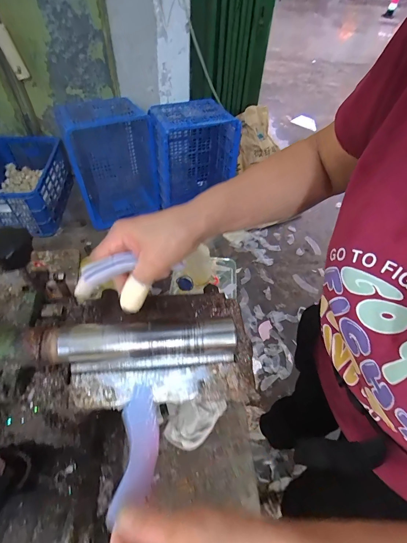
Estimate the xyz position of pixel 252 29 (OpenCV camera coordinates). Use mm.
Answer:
(245, -1211, 1423)

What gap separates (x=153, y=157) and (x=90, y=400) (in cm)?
142.9

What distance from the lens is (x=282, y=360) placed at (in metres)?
1.250

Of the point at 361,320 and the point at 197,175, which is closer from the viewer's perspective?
the point at 361,320

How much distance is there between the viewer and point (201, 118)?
56.61 inches

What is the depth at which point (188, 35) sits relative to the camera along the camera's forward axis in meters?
1.397

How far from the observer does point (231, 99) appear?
163.2cm

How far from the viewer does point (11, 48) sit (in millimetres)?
1215

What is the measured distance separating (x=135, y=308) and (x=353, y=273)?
19.6 centimetres

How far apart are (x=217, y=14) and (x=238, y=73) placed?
10.75 inches

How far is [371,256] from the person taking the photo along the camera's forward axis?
21.0 centimetres

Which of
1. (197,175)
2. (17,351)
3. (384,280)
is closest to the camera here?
(384,280)

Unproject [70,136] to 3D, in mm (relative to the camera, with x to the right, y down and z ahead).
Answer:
(-597, -607, 1278)

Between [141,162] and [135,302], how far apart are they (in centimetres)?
141.6

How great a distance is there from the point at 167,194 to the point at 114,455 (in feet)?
4.984

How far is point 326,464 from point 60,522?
11.07 inches

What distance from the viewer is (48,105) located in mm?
1650

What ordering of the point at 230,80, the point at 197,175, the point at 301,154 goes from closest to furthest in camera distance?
the point at 301,154, the point at 230,80, the point at 197,175

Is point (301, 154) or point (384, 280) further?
point (301, 154)

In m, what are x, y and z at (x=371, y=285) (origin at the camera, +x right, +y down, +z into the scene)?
(0.124, 0.010, 0.209)

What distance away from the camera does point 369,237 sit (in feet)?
0.695

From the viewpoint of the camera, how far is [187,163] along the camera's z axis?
1801 mm

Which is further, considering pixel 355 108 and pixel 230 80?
pixel 230 80
